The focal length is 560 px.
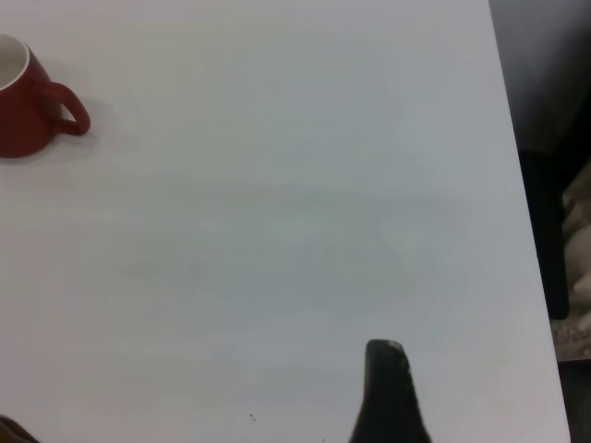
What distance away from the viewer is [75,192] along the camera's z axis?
1.740ft

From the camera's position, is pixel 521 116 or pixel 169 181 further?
pixel 521 116

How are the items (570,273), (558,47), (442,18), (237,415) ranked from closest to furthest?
(237,415) → (442,18) → (570,273) → (558,47)

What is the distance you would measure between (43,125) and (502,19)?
0.75 m

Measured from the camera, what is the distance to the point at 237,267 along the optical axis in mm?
504

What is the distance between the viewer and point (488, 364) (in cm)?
47.5

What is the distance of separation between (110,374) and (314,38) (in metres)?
0.42

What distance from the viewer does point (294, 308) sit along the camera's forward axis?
1.603ft

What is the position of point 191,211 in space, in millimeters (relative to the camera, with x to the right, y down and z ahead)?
(-93, -14, 528)

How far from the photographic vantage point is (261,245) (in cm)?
51.6

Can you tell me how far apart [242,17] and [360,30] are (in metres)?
0.14

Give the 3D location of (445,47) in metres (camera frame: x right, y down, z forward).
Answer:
(0.177, -0.204, 0.646)

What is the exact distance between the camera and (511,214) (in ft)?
1.79

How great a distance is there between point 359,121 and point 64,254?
31.7 centimetres

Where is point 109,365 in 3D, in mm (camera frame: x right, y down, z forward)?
(-146, 112, 457)

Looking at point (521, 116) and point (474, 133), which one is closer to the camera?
point (474, 133)

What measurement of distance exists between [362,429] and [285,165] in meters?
0.48

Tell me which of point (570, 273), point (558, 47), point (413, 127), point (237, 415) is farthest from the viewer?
point (558, 47)

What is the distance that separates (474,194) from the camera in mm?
555

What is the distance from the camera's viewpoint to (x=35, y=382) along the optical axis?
0.45 m

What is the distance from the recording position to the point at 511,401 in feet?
1.51

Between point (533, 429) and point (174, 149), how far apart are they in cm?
40.6

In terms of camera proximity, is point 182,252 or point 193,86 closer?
point 182,252
